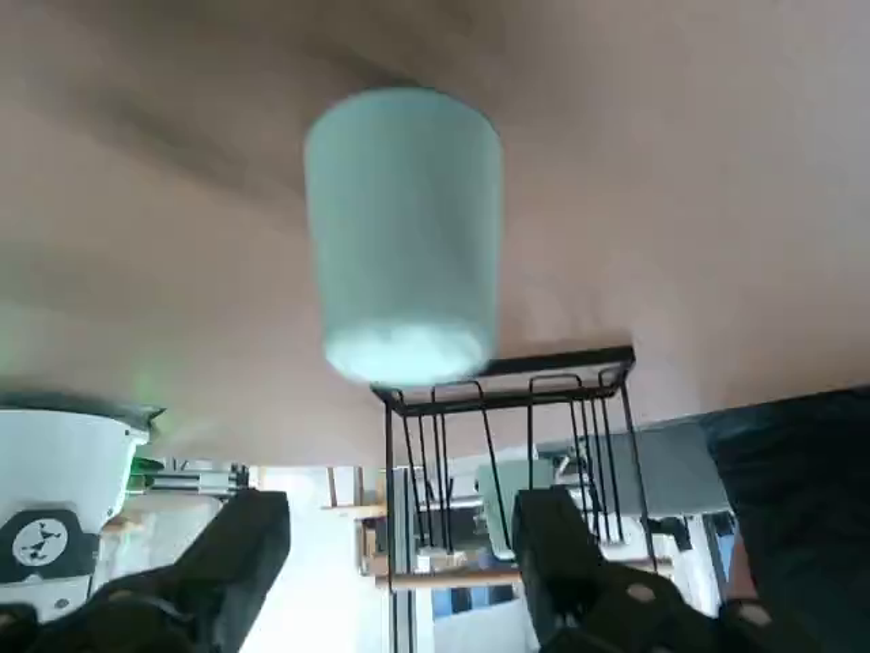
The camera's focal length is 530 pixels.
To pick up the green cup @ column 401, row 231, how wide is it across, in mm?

64 millimeters

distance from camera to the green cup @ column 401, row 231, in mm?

159 millimeters

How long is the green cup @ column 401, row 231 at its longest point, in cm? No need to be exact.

10 centimeters

